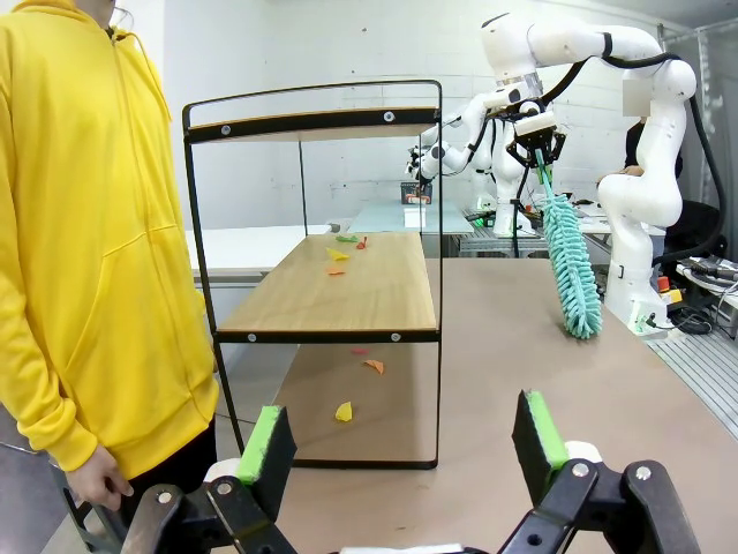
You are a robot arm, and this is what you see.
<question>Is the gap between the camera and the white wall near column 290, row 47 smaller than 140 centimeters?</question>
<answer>no</answer>
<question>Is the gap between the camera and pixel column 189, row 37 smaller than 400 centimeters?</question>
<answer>yes</answer>
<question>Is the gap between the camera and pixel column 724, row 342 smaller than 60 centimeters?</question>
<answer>no</answer>
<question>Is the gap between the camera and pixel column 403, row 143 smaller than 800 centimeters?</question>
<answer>yes</answer>
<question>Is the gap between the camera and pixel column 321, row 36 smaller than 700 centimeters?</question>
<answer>yes</answer>
